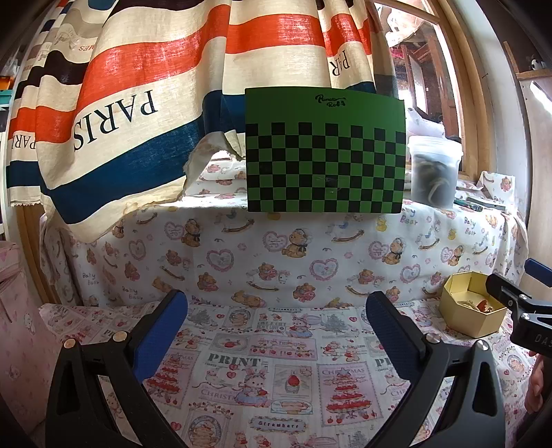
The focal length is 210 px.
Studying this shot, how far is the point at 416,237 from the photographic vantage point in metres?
0.243

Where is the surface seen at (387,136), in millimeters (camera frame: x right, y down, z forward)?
(120, -100, 186)

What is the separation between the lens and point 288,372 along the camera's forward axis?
17.3 cm

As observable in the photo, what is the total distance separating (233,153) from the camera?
8.80 inches

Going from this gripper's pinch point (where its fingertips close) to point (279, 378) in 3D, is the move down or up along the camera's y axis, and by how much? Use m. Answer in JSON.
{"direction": "down", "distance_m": 0.107}

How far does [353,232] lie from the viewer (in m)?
0.246

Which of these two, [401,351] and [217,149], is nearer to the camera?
[401,351]

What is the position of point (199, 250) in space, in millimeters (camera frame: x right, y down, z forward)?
(-98, 26, 264)

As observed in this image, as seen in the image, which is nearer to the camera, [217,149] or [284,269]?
[217,149]

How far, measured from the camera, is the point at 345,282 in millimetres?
269

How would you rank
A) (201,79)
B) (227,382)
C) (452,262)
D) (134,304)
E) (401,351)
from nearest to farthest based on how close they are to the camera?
1. (401,351)
2. (227,382)
3. (201,79)
4. (452,262)
5. (134,304)

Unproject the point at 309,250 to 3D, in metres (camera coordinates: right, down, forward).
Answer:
(0.043, 0.024, 0.257)

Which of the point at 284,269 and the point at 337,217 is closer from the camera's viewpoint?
the point at 337,217

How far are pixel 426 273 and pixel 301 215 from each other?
0.217 metres

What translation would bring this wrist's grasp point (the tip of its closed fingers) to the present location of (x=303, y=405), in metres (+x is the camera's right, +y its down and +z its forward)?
(0.025, 0.118, 0.005)

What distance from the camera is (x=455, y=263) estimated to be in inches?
9.85

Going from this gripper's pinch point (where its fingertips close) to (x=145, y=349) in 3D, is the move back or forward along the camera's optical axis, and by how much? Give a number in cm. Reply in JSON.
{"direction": "back", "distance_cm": 7.1}

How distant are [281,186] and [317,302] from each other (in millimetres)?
167

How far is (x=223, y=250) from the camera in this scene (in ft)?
0.857

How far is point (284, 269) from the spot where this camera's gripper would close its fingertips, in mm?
136

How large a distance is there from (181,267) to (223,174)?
167 mm

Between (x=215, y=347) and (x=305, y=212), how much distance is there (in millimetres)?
185

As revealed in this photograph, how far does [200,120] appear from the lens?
24.2cm

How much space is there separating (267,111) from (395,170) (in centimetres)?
14.8

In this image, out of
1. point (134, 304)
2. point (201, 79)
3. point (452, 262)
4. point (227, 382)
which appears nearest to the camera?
point (227, 382)

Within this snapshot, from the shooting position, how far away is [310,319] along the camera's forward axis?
0.833 feet

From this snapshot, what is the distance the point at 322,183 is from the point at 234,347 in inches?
7.89
